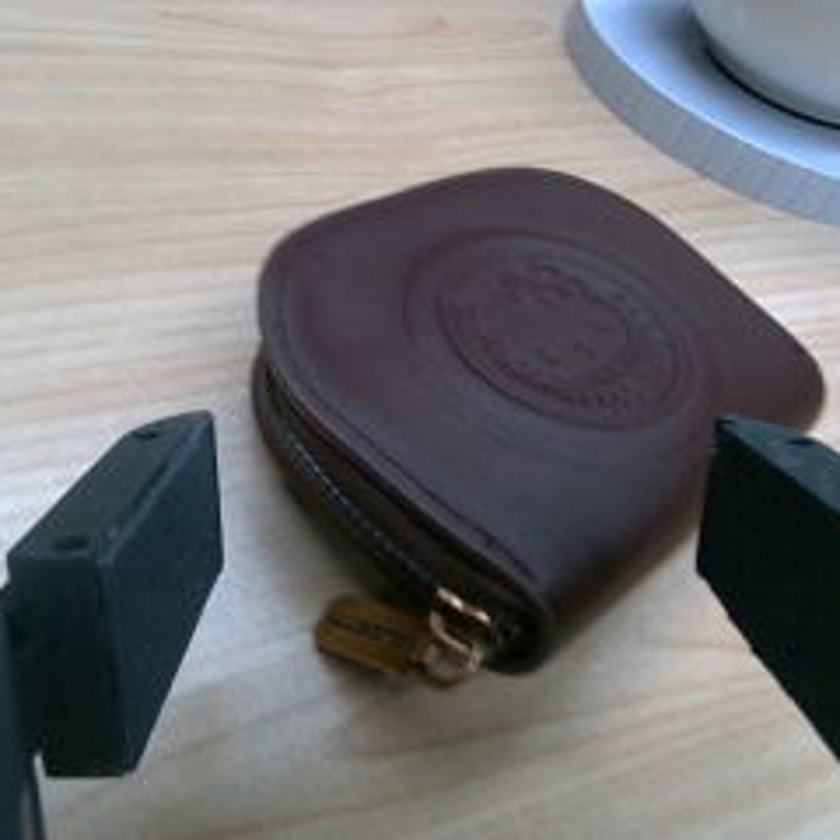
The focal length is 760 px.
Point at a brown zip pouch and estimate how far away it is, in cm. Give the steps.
Location: (516, 348)
Endpoints: (311, 225), (633, 574)
Size in pixels = sqrt((633 - 311)**2 + (574 - 225)**2) = 475 px
Physical size ~ 8.4 cm
Depth = focal length * physical size / size in pixels = 760 * 8.4 / 475 = 13.4 cm
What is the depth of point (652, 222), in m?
0.172
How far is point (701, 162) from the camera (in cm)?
24.0
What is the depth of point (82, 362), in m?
0.151
